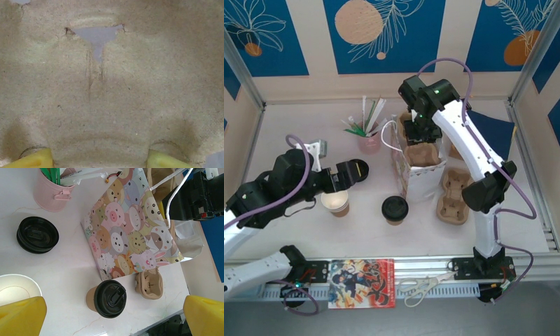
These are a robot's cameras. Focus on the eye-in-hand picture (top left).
At what distance from the camera does the spot at (4, 134) appear?
roughly 9.1 centimeters

What distance separates the spot at (11, 129) from the camera?
roughly 9.3 centimeters

I need the actual distance from the spot at (21, 63) to the spot at (59, 102), not the on-screen one.
roughly 2.2 centimeters

the depth at the spot at (116, 108)?
roughly 9.8 centimeters

How far apart, point to point, are the spot at (116, 108) and the spot at (11, 129)?
roughly 4.0 centimeters

